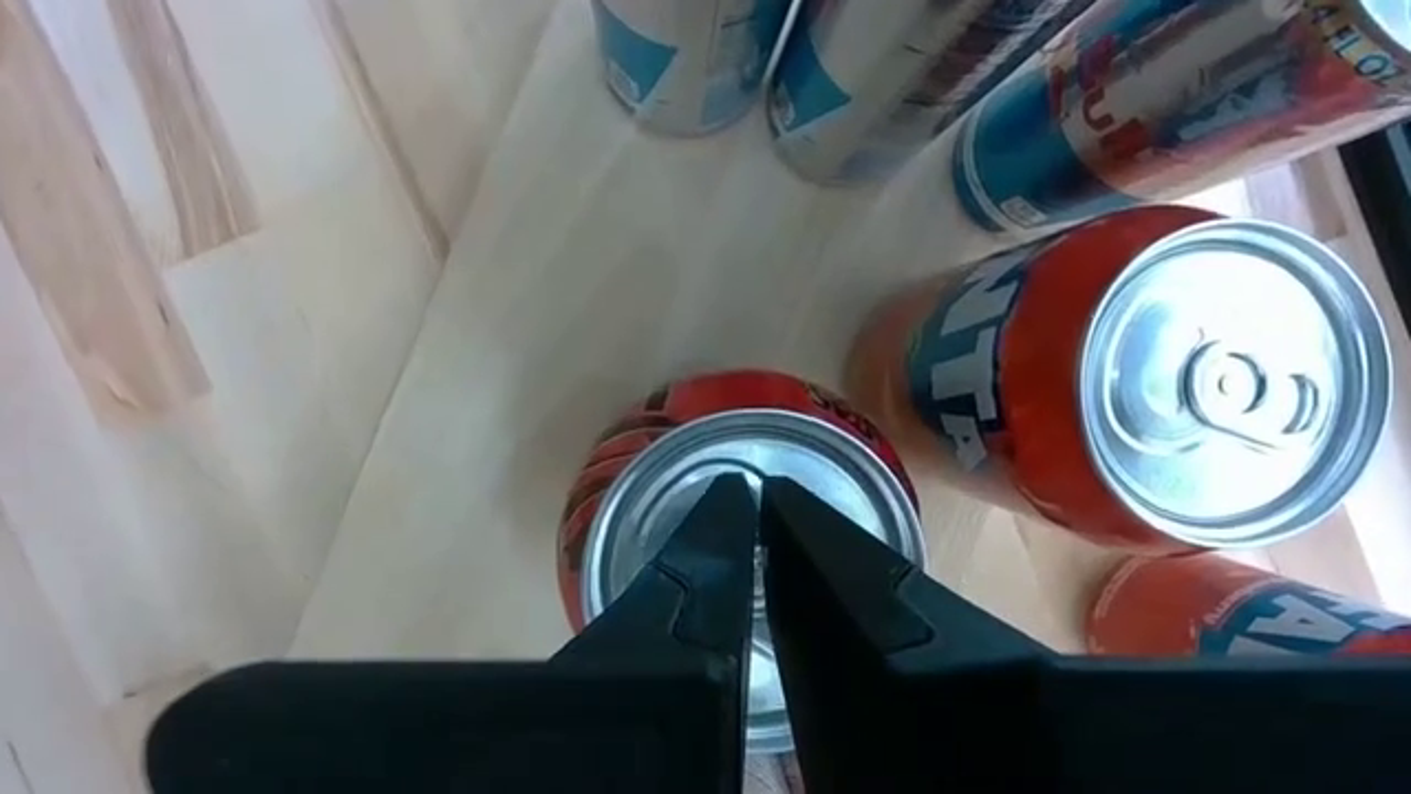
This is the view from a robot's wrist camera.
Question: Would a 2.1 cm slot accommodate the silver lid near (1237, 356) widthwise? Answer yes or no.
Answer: no

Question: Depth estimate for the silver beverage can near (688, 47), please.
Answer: 17 cm

